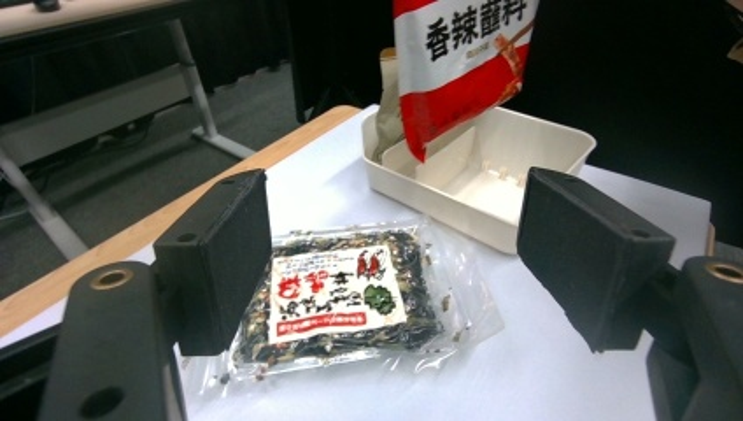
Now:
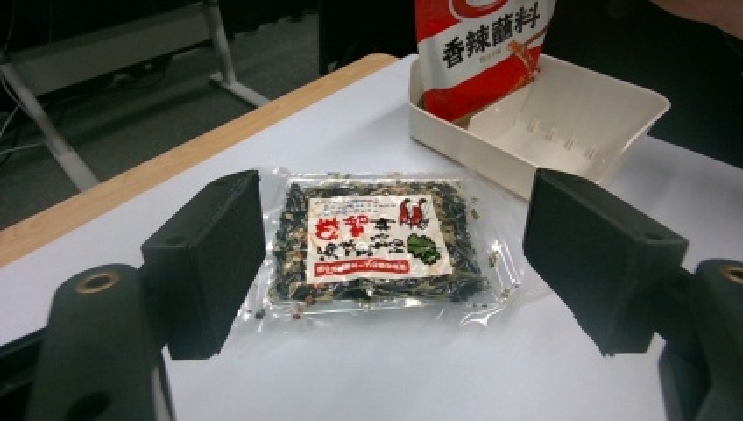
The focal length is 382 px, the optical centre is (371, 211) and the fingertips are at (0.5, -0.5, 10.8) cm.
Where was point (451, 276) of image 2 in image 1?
[405, 324]
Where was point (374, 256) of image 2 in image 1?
[332, 311]
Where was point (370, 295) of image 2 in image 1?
[329, 350]
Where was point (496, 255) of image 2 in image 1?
[449, 299]
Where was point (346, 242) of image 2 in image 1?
[306, 299]
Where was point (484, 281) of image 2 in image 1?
[438, 325]
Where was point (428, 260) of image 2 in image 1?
[384, 310]
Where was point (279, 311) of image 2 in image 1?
[243, 374]
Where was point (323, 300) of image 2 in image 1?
[285, 359]
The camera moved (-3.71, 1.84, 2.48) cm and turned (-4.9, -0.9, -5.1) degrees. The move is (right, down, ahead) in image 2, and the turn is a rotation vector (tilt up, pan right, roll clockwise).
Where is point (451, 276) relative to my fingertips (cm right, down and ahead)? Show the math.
In image 1: (405, 324)
Lens distortion: small
With the camera's turn undone = (405, 324) rotated by (4.9, 0.9, 5.1) degrees = (402, 292)
Parallax in x = 402 - 451 = -49 px
Pixels from centre = 402 - 371 = 31 px
Depth = (focal length × move right - pixels from centre × move ahead) / parallax = (382 × (-3.71) - 31 × 2.48) / (-49) = (-1417.22 - 76.88) / (-49) = -1494.1 / (-49) = 30.5 cm
Right of the camera = (x - centre x) × depth / focal length = (451 - 371) × 30.5 / 382 = 6.4 cm
Down from the camera = (y - centre y) × depth / focal length = (276 - 211) × 30.5 / 382 = 5.2 cm
Offset = (right, down, depth) - fingertips = (6.4, 5.2, 30.5) - (0.5, -0.5, 10.8) = (5.9, 5.7, 19.7) cm
Between the fingers? no
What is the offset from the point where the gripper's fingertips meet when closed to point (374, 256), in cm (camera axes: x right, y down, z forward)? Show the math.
In image 1: (332, 311)
Lens distortion: small
With the camera's turn undone = (332, 311) rotated by (4.9, 0.9, 5.1) degrees = (332, 273)
Parallax in x = 332 - 374 = -42 px
Pixels from centre = 332 - 371 = -39 px
Depth = (focal length × move right - pixels from centre × move ahead) / parallax = (382 × (-3.71) - (-39) × 2.48) / (-42) = (-1417.22 - (-96.72)) / (-42) = -1320.5 / (-42) = 31.4 cm
Right of the camera = (x - centre x) × depth / focal length = (374 - 371) × 31.4 / 382 = 0.2 cm
Down from the camera = (y - centre y) × depth / focal length = (256 - 211) × 31.4 / 382 = 3.7 cm
Offset = (right, down, depth) - fingertips = (0.2, 3.7, 31.4) - (0.5, -0.5, 10.8) = (-0.3, 4.2, 20.6) cm
Between the fingers? no
